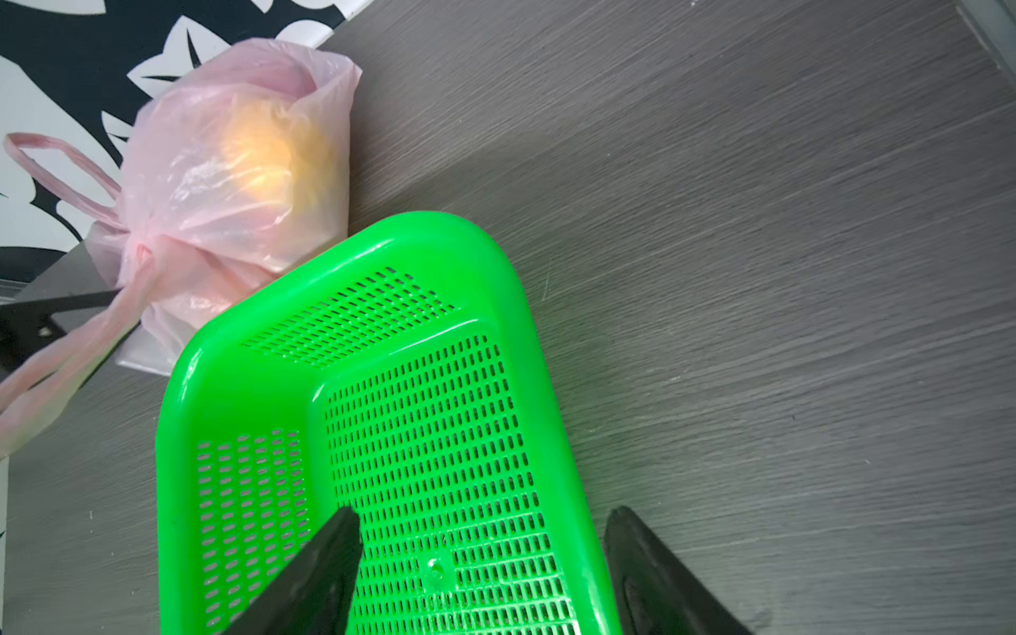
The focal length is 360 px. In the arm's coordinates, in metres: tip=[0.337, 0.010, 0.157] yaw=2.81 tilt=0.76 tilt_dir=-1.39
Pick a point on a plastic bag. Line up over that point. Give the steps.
Plastic bag: pixel (230, 197)
Where the gripper would land: (550, 478)
Offset right in the image ≈ -0.220 m
Offset up in the image ≈ 0.153 m
Image right, in the arm's axes = (cos(yaw), sin(yaw)) = (cos(2.81), sin(2.81)) = (-0.946, 0.326)
Image up, in the arm's axes = (-sin(yaw), cos(yaw)) = (-0.326, -0.946)
Move = offset right * image right + offset up * image up = -0.220 * (-0.946, 0.326) + 0.153 * (-0.326, -0.946) = (0.158, -0.216) m
Target = tip + move = (0.337, 0.010) + (0.158, -0.216) = (0.495, -0.206) m
Distance to move = sqrt(0.158^2 + (-0.216)^2) = 0.268 m
Lined up to begin with (within 0.02 m)? 0.268 >= 0.02, so no
